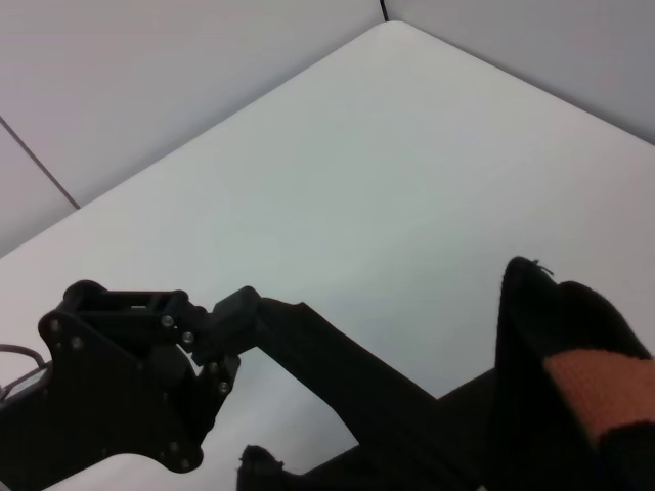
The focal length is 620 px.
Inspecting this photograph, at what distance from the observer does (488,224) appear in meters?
0.455

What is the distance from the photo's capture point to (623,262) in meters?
0.400

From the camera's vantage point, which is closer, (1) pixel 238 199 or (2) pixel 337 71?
(1) pixel 238 199

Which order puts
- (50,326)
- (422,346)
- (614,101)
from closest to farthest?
1. (50,326)
2. (422,346)
3. (614,101)

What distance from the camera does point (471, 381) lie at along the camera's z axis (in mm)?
367

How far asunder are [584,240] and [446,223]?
0.319 feet

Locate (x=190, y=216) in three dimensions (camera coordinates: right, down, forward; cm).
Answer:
(-13.2, -2.8, 57.2)

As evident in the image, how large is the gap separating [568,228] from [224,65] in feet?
1.255

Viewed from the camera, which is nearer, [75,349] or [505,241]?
[75,349]

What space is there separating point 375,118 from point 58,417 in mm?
417

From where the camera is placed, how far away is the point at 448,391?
1.239 feet

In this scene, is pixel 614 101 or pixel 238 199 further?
pixel 238 199

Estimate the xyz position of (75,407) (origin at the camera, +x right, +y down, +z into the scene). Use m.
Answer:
(-0.098, 0.061, 0.237)

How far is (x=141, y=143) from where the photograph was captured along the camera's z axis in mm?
637

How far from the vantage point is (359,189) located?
524mm

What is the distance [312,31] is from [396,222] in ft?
0.932

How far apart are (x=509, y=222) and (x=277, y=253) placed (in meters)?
0.182

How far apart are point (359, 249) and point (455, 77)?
0.216 m

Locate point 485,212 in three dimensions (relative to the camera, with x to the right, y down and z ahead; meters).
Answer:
(0.113, -0.026, 0.464)

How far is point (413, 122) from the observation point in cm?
56.1

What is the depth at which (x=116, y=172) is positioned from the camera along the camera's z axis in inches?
25.26

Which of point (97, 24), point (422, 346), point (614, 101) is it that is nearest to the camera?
point (422, 346)

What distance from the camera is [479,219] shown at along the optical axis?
1.513ft
